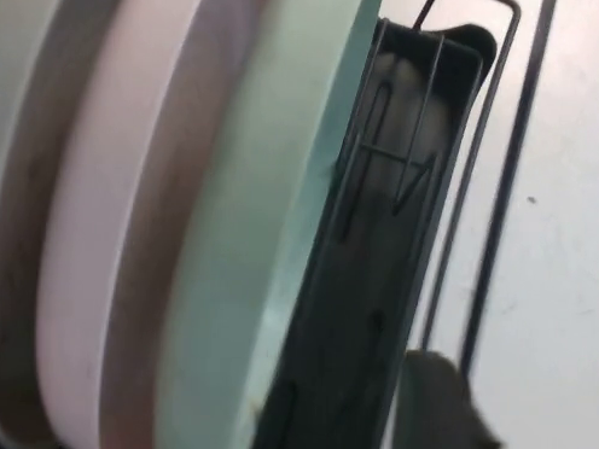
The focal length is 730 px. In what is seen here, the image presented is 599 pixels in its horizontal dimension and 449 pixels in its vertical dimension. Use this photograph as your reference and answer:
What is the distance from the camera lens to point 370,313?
0.346m

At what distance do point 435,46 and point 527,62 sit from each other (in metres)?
0.052

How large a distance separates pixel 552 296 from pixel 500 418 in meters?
0.065

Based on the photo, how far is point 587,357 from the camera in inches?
13.74

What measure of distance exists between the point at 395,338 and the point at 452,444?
264 mm

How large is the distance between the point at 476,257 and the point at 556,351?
0.187 ft

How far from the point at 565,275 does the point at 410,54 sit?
138mm

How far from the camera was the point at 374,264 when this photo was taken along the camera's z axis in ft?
1.161

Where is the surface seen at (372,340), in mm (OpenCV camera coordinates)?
(34, 54, 341)

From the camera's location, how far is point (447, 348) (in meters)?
0.350

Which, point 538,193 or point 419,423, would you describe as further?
point 538,193

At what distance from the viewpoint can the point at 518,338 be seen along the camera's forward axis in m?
0.352

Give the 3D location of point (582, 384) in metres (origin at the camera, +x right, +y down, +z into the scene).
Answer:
(0.130, 0.074, 0.345)

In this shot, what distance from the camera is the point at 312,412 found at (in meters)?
0.330

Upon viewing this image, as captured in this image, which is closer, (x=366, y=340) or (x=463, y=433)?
(x=463, y=433)

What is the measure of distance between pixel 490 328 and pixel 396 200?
0.076m

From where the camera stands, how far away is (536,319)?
35.5cm

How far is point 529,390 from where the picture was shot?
34.4cm

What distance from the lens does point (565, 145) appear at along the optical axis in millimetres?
387

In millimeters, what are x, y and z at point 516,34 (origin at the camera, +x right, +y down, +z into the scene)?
(117, -103, 410)

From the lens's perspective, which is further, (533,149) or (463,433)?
(533,149)
